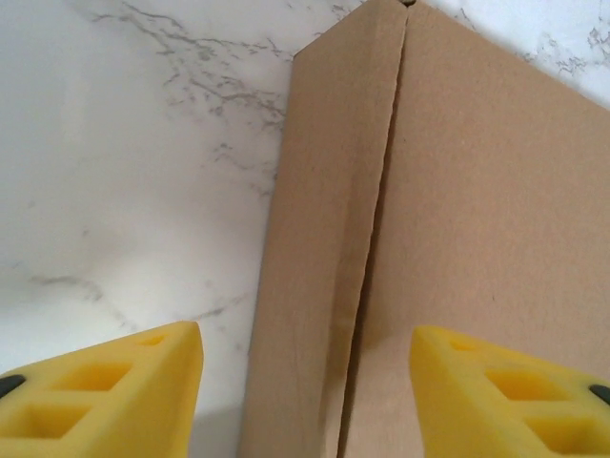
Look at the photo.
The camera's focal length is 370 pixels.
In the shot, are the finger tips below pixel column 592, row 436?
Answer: No.
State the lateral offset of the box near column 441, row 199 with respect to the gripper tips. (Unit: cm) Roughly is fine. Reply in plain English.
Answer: Approximately 4 centimetres right.
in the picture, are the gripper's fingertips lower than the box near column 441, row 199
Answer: Yes.
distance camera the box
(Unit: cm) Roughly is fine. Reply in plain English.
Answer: 12 centimetres or so.
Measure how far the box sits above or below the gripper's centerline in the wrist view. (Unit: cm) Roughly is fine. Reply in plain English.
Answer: Looks like 2 centimetres up.
